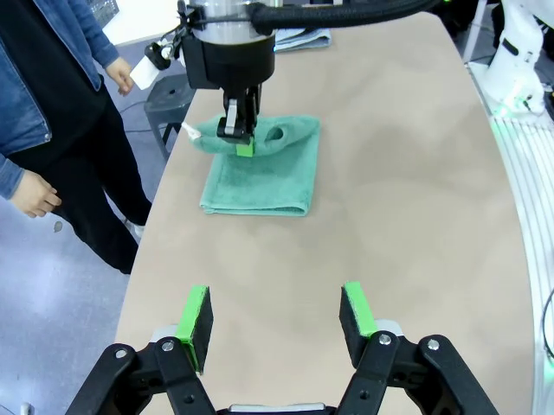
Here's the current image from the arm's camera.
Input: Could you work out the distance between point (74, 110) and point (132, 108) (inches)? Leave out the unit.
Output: 63.9
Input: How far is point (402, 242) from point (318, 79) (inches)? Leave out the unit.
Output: 14.5
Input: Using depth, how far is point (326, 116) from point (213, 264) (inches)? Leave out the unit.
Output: 12.6
